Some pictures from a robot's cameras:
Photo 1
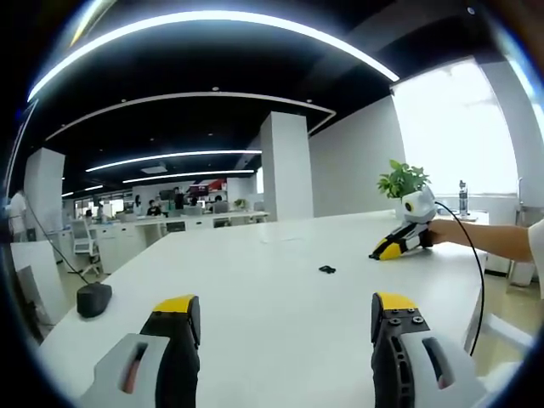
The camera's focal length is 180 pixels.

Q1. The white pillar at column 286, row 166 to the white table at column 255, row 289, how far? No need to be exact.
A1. 10 feet.

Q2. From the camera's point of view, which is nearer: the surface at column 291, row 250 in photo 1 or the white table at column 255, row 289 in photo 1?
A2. The white table at column 255, row 289 in photo 1.

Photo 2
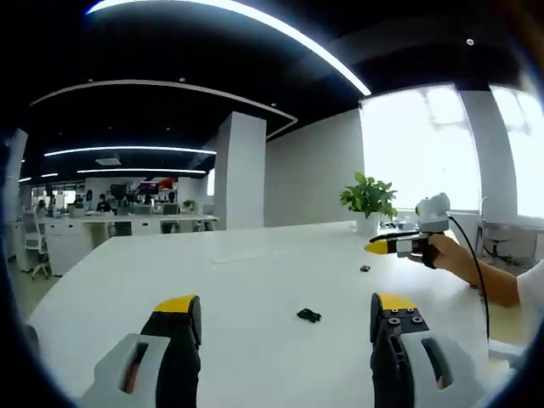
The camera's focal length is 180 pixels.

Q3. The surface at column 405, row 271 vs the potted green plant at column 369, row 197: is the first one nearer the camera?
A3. Yes.

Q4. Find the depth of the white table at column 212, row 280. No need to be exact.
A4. 1 foot.

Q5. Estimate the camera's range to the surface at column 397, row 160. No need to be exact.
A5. 7 feet.

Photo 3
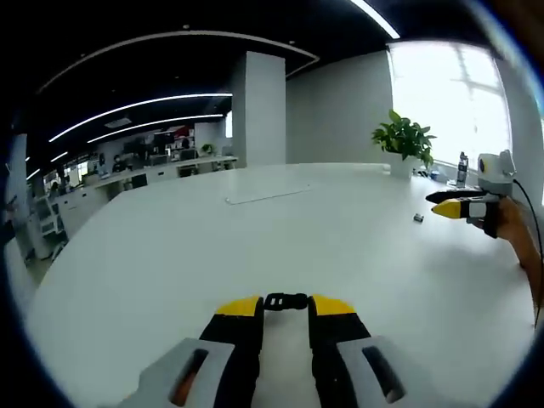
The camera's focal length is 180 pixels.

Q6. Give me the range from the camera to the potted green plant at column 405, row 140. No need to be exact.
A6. 2 feet.

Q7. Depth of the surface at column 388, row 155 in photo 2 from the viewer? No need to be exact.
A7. 7 feet.

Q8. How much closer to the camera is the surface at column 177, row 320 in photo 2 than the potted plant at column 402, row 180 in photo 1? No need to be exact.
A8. 3 feet.

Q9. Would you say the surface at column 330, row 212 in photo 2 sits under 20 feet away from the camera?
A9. Yes.

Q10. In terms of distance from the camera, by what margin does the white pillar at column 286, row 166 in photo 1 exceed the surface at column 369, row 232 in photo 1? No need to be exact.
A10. 8 feet.

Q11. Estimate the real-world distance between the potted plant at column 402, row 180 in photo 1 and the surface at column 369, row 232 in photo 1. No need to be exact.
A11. 2 feet.

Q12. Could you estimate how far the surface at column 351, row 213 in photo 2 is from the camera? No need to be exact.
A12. 8 feet.

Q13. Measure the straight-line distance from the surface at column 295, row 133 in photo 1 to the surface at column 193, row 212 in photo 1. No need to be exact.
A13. 8 feet.

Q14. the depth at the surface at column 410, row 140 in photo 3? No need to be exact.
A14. 2 feet.

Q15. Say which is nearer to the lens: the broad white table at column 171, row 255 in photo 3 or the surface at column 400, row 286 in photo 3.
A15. The surface at column 400, row 286 in photo 3.

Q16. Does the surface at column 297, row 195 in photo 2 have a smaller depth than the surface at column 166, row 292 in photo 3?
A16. No.

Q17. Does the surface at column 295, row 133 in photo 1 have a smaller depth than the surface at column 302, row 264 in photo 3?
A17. No.

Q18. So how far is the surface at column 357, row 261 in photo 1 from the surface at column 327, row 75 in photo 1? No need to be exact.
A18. 9 feet.

